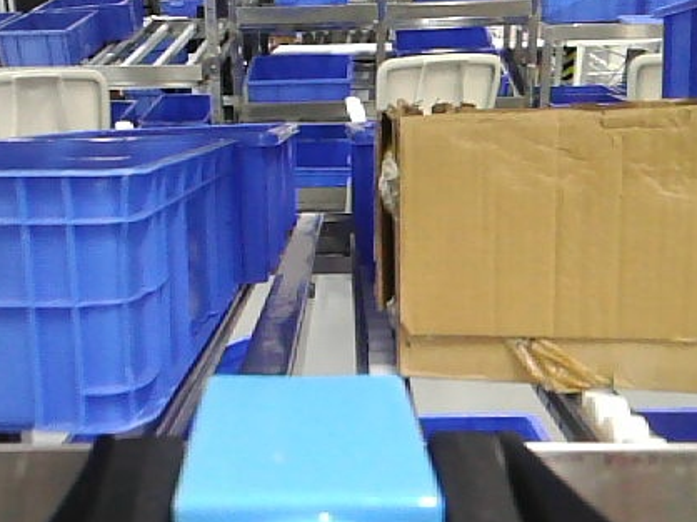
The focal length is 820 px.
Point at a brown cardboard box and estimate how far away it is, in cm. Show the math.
Position in the image: (602, 247)
Edges: (606, 109), (606, 382)
Size in pixels = 382 - 109 = 273 px
Actual size ≈ 18.0 cm
Depth = focal length × actual size / size in pixels = 820 × 18.0 / 273 = 54.1 cm
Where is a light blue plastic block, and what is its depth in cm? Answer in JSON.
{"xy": [305, 464], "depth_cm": 9.7}
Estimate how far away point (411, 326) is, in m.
0.58
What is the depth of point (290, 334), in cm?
64.3
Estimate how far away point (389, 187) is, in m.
0.58
